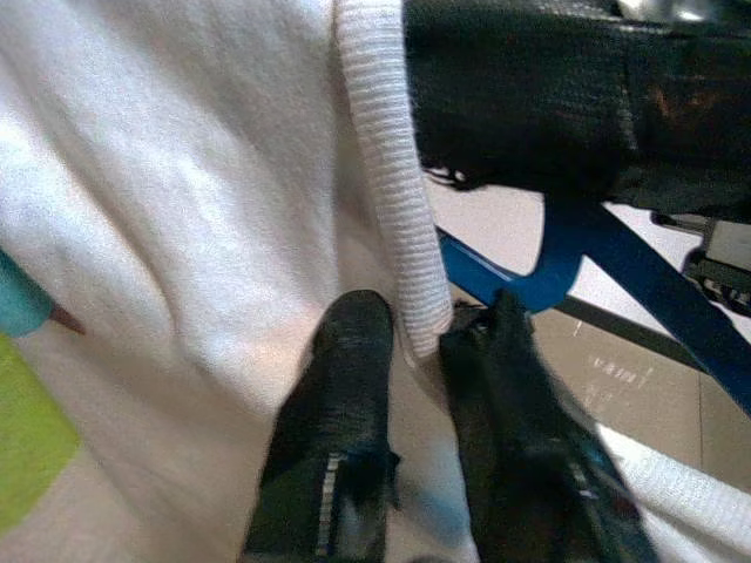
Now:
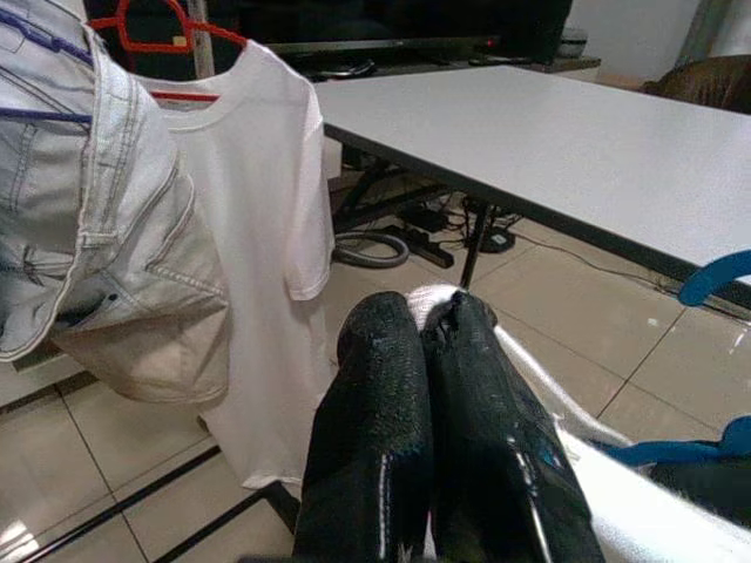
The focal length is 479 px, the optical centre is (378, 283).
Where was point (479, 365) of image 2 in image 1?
on the gripper
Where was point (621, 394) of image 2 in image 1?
hidden
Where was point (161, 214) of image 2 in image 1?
out of view
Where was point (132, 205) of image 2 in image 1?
out of view
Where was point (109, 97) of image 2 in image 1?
out of view
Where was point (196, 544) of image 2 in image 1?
out of view
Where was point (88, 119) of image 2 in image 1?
out of view
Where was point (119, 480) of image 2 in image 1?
out of view
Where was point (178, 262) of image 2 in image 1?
out of view
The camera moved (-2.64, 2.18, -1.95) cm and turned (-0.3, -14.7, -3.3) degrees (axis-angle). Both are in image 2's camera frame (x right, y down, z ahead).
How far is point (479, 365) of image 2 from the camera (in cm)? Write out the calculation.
Match in image 1: it moves with the camera, so can't triangulate
Estimated depth ≈ 6.9 cm
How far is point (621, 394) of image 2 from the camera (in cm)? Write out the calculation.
Match in image 1: hidden, so can't triangulate
Estimated depth ≈ 127.2 cm
